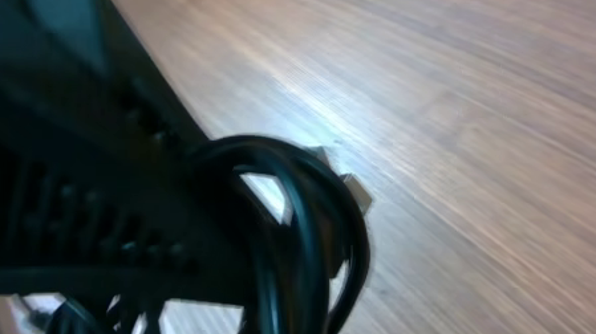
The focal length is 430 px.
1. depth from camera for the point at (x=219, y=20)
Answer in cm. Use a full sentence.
The point at (x=219, y=20) has a depth from the camera of 54.1 cm.
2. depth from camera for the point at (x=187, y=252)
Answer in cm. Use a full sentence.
The point at (x=187, y=252) has a depth from the camera of 8.7 cm.
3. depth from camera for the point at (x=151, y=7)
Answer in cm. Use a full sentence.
The point at (x=151, y=7) has a depth from the camera of 59.7 cm.
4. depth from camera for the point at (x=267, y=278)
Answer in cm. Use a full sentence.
The point at (x=267, y=278) has a depth from the camera of 8.3 cm.
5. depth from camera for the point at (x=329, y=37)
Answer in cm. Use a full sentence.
The point at (x=329, y=37) has a depth from the camera of 47.6 cm.
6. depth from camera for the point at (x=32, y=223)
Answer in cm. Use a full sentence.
The point at (x=32, y=223) has a depth from the camera of 7.6 cm.
